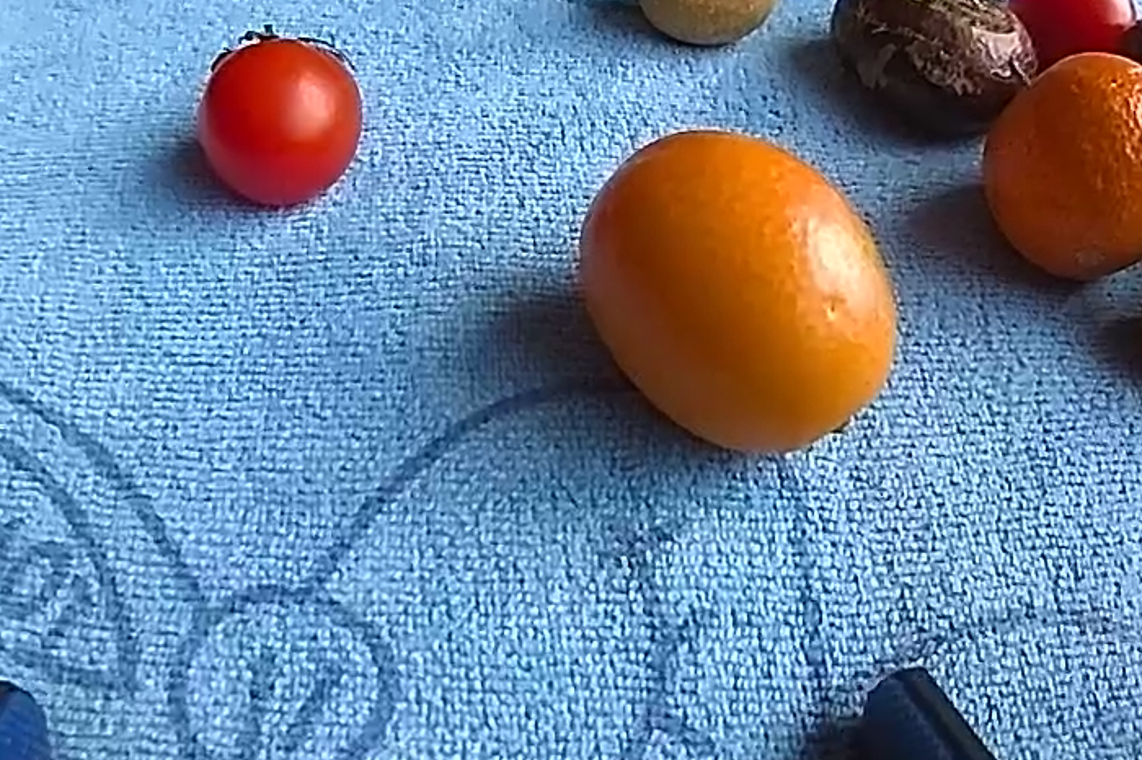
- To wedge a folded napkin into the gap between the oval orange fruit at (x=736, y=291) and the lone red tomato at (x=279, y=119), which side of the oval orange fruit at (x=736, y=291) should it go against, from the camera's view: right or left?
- Left.
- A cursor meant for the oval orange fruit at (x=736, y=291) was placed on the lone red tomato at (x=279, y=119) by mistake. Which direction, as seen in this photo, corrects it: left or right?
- Right.
